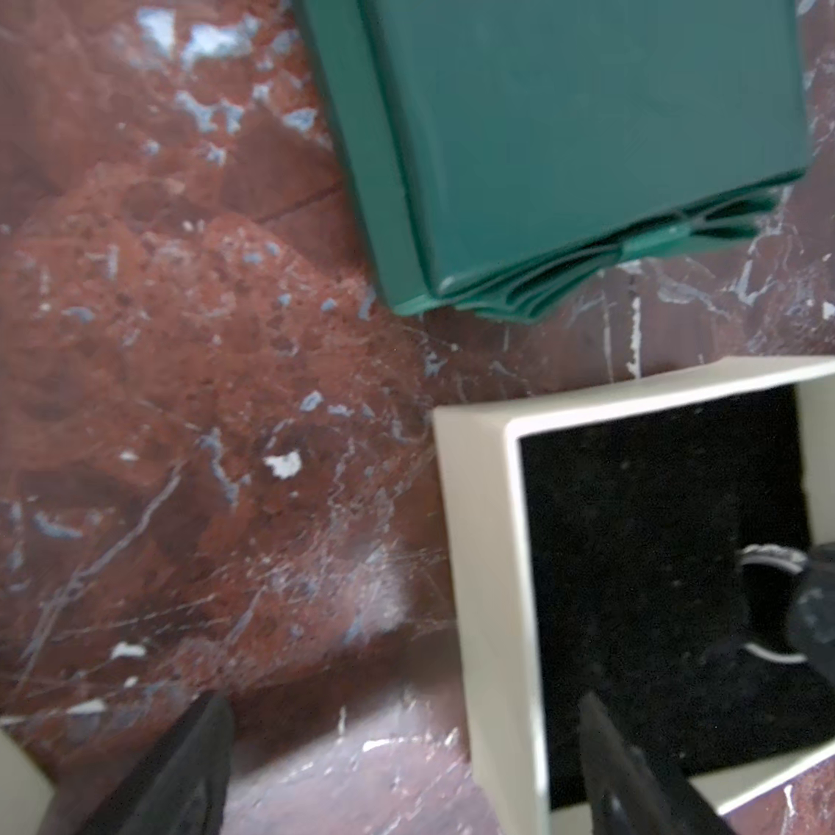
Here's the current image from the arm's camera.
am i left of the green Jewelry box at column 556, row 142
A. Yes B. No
A. Yes
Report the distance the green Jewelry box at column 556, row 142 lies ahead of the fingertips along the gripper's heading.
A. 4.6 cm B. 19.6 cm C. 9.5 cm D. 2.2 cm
D. 2.2 cm
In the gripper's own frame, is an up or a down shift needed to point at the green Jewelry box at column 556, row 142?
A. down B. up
B. up
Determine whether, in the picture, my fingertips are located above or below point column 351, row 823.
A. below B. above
B. above
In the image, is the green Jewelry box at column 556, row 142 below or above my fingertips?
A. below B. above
B. above
